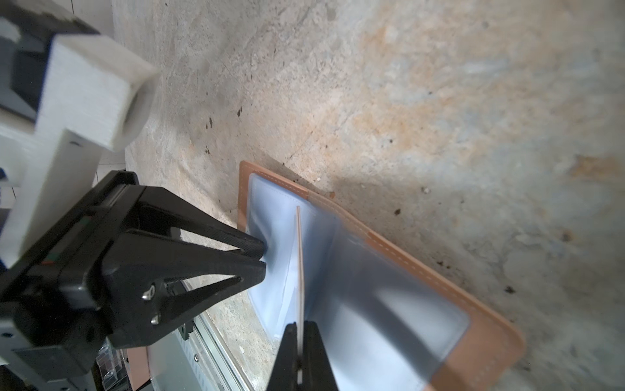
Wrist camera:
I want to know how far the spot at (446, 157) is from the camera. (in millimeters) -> Maybe 84 millimeters.
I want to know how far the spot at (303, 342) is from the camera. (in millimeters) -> Maybe 78 millimeters.
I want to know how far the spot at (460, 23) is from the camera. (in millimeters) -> Maybe 75 millimeters.
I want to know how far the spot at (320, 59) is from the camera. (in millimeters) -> Maybe 114 millimeters.
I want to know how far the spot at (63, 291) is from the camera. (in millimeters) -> Maybe 87 millimeters.
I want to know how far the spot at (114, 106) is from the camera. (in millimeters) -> Maybe 77 millimeters.
